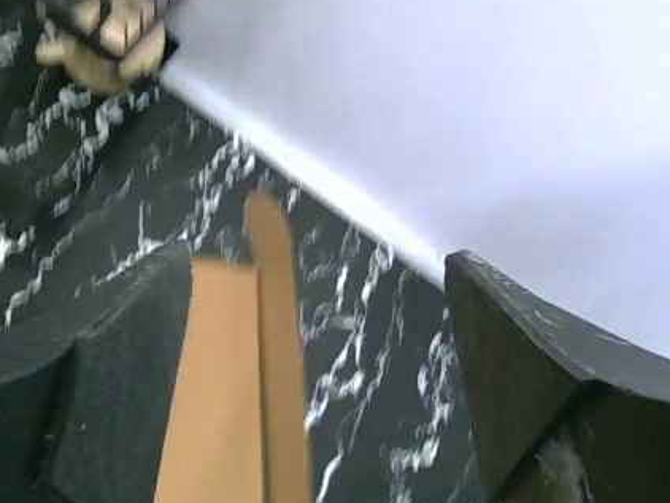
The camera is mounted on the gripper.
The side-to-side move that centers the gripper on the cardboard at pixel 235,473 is 5.2 centimetres left.
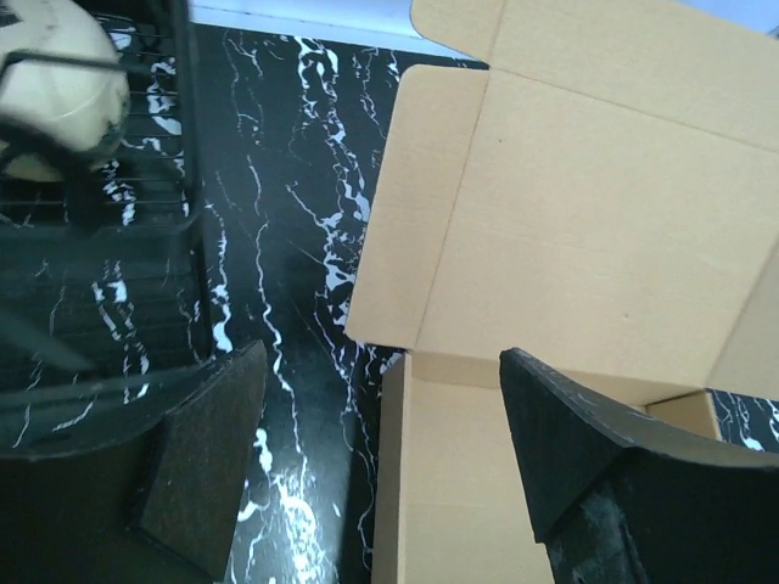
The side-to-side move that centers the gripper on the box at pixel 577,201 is 11.6 centimetres right.
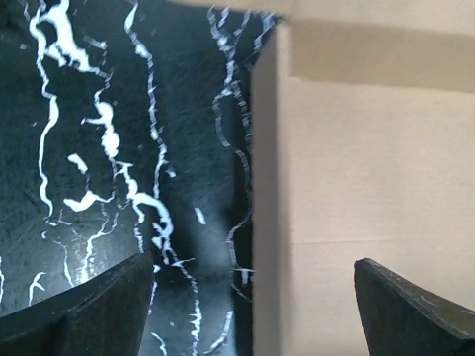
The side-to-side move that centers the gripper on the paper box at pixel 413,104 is 9.5 centimetres right.
